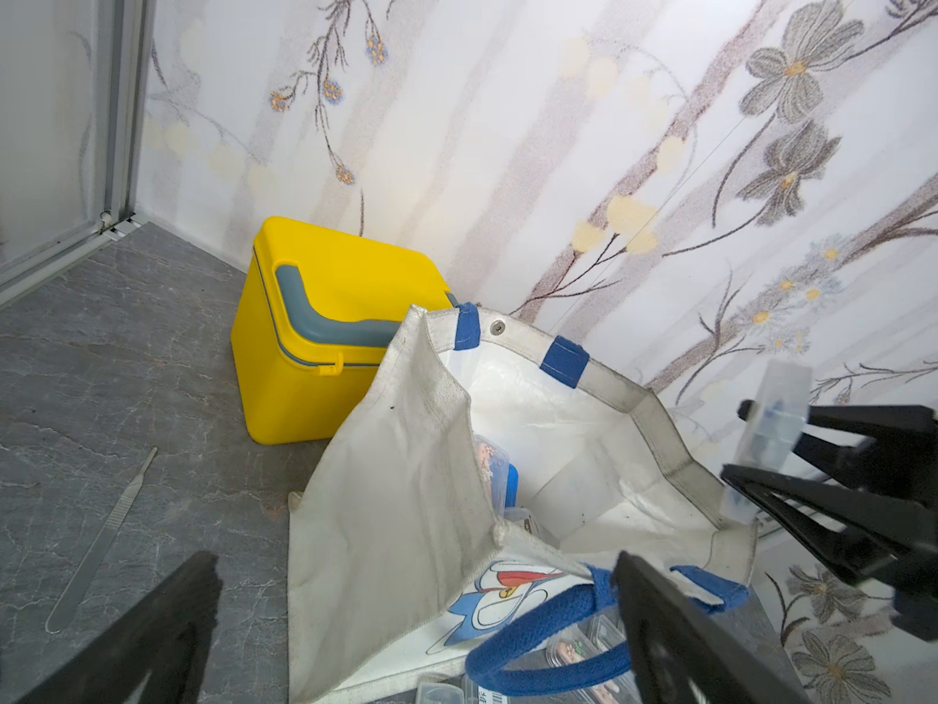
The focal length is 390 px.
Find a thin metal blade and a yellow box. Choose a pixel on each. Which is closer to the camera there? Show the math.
Thin metal blade: at (68, 602), depth ≈ 24.3 cm
Yellow box: at (330, 291), depth ≈ 33.3 cm
Depths: 24.3 < 33.3
Answer: thin metal blade
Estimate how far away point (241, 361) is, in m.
0.390
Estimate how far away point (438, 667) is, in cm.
32.6
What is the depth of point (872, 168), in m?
0.438
